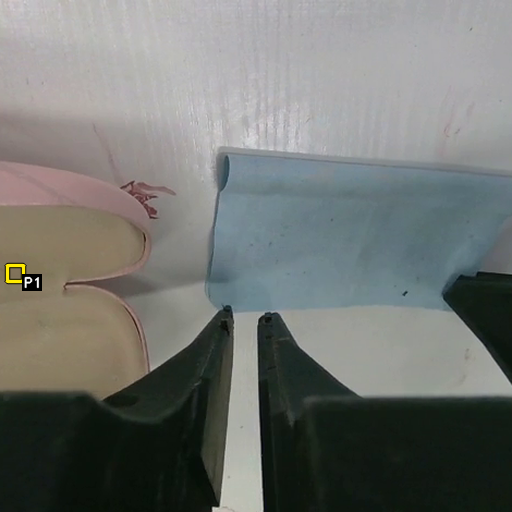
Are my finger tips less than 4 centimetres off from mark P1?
no
